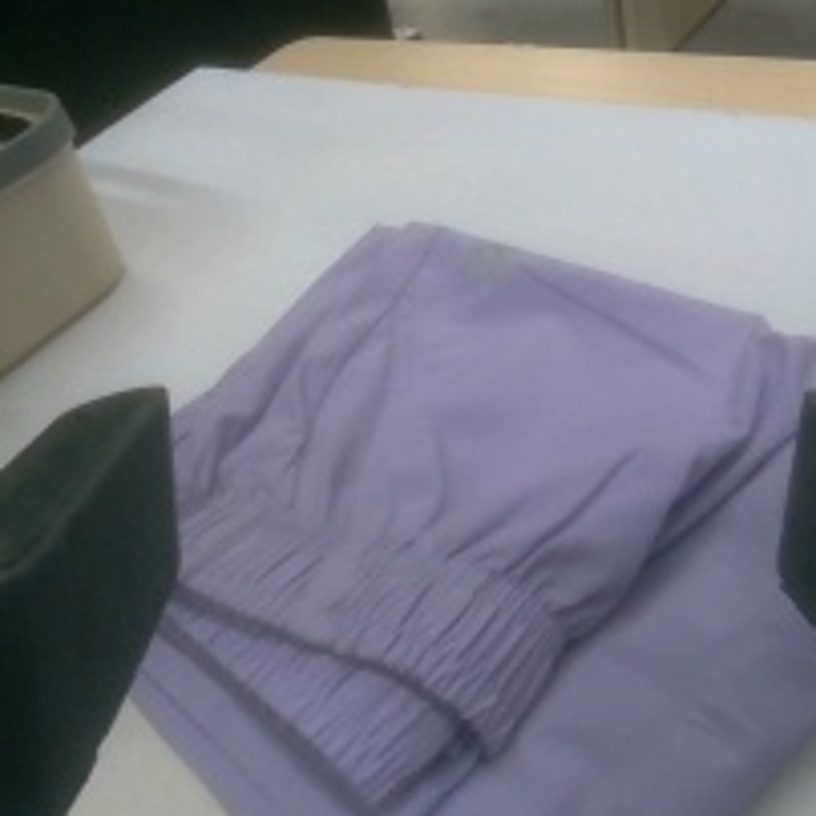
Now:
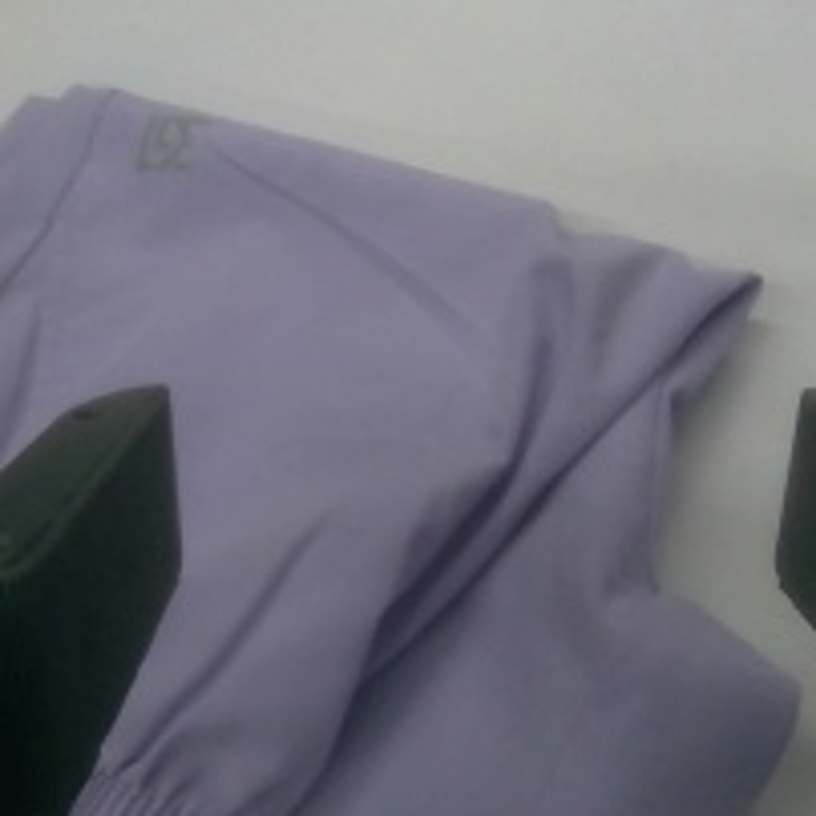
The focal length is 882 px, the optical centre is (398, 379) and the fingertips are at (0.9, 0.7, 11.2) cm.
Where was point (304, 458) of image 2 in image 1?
[595, 440]
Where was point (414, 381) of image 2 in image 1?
[672, 402]
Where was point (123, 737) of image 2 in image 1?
[511, 552]
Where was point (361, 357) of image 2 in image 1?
[632, 389]
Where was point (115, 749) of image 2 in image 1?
[504, 560]
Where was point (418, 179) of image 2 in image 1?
[671, 294]
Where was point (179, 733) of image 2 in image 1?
[546, 551]
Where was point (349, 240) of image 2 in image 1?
[621, 325]
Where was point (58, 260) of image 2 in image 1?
[404, 321]
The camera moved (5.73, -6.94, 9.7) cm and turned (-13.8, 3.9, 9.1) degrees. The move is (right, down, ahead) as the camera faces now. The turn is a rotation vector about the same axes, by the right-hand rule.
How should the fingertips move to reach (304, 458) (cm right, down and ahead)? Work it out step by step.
Match in image 1: (595, 440)
Lens distortion: small
Without the rotation = (595, 440) rotated by (13.8, -3.9, -9.1) degrees = (526, 200)
Shift in y = 200 - 458 = -258 px
Pixels from centre = 200 - 379 = -179 px
Depth = (focal length * move down - pixels from centre * move ahead) / shift = (882 * (-6.94) - (-179) * 9.7) / (-258) = (-6121.08 - (-1736.3)) / (-258) = -4384.78 / (-258) = 17.0 cm
Right of the camera = (x - centre x) * depth / focal length = (304 - 398) * 17.0 / 882 = -1.8 cm
Down from the camera = (y - centre y) * depth / focal length = (458 - 379) * 17.0 / 882 = 1.5 cm
From the fingertips = (right, down, depth) - fingertips = (-1.8, 1.5, 17.0) - (0.9, 0.7, 11.2) = (-2.7, 0.8, 5.8) cm
Between the fingers? no
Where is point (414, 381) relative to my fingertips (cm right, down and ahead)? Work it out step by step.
Match in image 1: (672, 402)
Lens distortion: small
Without the rotation = (672, 402) rotated by (13.8, -3.9, -9.1) degrees = (597, 149)
Shift in y = 149 - 381 = -232 px
Pixels from centre = 149 - 379 = -230 px
Depth = (focal length * move down - pixels from centre * move ahead) / shift = (882 * (-6.94) - (-230) * 9.7) / (-232) = (-6121.08 - (-2231)) / (-232) = -3890.08 / (-232) = 16.8 cm
Right of the camera = (x - centre x) * depth / focal length = (414 - 398) * 16.8 / 882 = 0.3 cm
Down from the camera = (y - centre y) * depth / focal length = (381 - 379) * 16.8 / 882 = 0.0 cm
From the fingertips = (right, down, depth) - fingertips = (0.3, 0.0, 16.8) - (0.9, 0.7, 11.2) = (-0.6, -0.7, 5.6) cm
Between the fingers? no
